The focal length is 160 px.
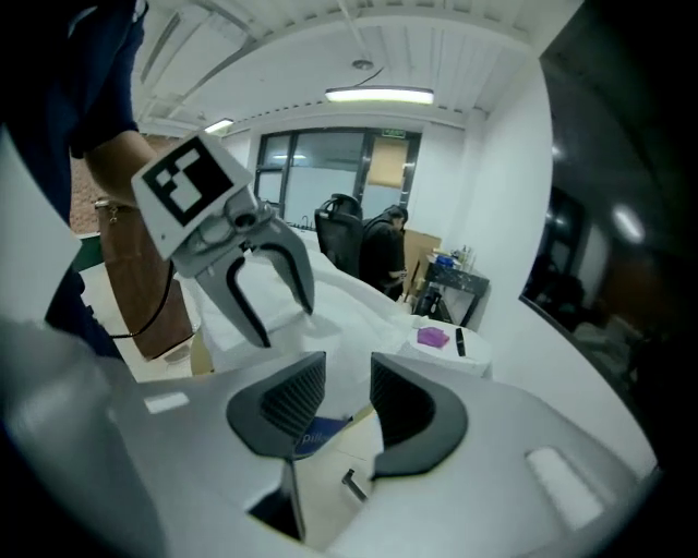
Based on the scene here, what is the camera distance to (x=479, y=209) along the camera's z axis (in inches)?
57.99

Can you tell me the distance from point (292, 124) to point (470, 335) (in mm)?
4270

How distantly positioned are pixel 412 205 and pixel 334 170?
1634mm

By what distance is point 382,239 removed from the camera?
104.9cm

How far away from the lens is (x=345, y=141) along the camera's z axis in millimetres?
2572

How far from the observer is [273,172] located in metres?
3.214

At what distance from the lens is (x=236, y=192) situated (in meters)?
0.103

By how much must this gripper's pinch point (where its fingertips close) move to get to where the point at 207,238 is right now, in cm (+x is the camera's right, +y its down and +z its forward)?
(-11.0, -8.2, 0.2)

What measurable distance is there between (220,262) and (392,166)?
307.6 centimetres

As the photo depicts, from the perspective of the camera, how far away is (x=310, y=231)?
3.125 meters

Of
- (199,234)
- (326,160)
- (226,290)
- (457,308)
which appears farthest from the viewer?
(326,160)

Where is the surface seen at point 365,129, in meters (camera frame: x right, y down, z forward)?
(0.277, -2.567, 2.365)

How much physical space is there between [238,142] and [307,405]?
508.5 centimetres

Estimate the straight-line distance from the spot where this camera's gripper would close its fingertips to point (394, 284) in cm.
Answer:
106.0

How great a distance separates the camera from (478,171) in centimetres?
157.6

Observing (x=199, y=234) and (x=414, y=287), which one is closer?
(x=199, y=234)

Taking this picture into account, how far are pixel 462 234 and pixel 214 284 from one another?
2393 mm

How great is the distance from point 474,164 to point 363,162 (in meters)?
1.773

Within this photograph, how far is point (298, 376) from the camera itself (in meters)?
0.078

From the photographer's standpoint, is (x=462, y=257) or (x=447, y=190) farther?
(x=447, y=190)

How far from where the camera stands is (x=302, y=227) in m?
3.330

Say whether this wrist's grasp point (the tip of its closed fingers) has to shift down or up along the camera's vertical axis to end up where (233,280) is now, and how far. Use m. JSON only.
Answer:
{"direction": "up", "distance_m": 0.046}

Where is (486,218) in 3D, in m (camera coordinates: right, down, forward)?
(1.318, -0.529, 1.275)

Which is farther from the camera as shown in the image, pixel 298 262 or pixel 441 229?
pixel 441 229

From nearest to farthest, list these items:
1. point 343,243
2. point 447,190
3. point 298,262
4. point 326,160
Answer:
point 298,262, point 343,243, point 447,190, point 326,160

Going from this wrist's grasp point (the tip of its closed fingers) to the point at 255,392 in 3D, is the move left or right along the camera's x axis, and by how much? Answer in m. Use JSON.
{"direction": "left", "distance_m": 0.033}

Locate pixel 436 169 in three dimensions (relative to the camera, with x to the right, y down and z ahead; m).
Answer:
(1.246, -1.498, 1.980)
